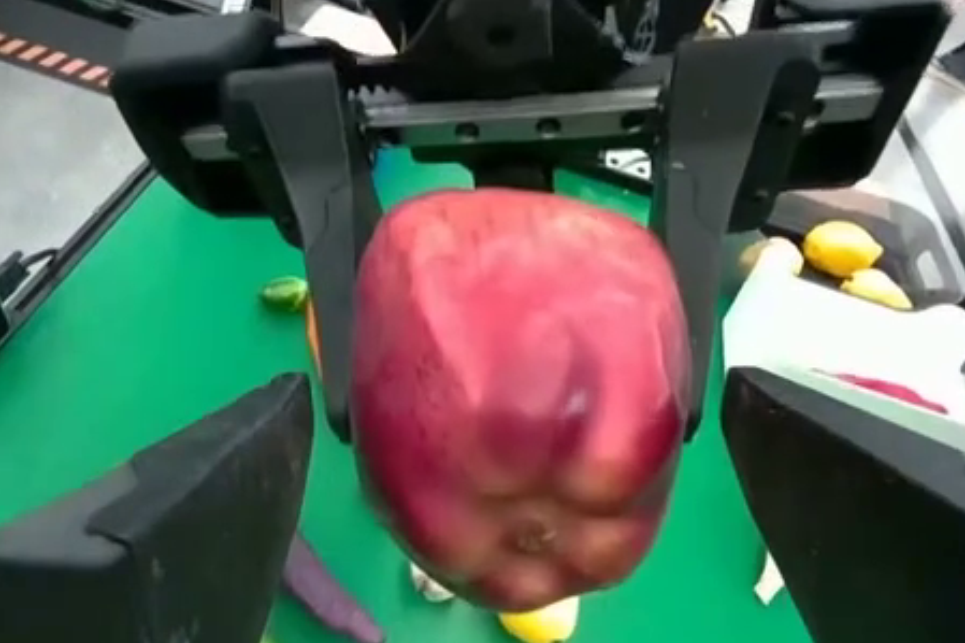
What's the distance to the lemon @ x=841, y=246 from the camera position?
Around 26.8 inches
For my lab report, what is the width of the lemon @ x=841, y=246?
Around 2.4 inches
